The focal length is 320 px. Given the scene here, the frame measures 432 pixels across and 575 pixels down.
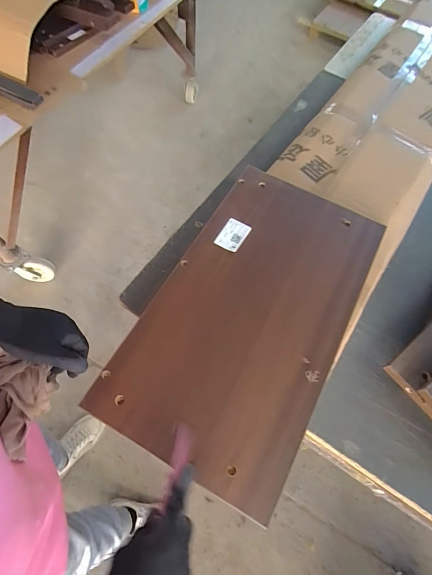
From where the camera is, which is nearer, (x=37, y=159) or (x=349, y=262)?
(x=349, y=262)

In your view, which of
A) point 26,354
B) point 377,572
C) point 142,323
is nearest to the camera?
point 26,354

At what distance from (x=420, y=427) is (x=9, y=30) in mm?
1267

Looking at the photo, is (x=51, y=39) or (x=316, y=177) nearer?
(x=316, y=177)

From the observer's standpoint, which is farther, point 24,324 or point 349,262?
point 349,262

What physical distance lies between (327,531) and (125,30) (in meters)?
1.77

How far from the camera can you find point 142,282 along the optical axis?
585 millimetres

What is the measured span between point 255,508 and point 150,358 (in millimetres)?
224

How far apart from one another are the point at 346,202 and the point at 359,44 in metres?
0.77

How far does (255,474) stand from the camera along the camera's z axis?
393 mm

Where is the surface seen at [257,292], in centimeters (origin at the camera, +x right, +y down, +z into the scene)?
(6.4, 0.8, 50.6)

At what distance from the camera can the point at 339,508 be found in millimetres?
1036

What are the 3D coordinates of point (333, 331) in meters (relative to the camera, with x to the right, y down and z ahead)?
(0.174, 0.066, 0.482)

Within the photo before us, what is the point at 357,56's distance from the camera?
102.6 cm

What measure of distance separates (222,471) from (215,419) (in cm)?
5.9

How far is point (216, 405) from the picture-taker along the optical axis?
0.43 m

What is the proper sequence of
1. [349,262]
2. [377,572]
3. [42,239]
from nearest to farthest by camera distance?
[349,262]
[377,572]
[42,239]

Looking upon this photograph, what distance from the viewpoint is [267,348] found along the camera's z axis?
47.1cm

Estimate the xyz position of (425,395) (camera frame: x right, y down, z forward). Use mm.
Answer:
(286, 147, 442)

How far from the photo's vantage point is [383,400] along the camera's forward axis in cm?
52.4

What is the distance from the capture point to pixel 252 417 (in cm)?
42.2

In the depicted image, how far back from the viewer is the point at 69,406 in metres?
1.14

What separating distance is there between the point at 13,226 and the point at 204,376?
39.16 inches
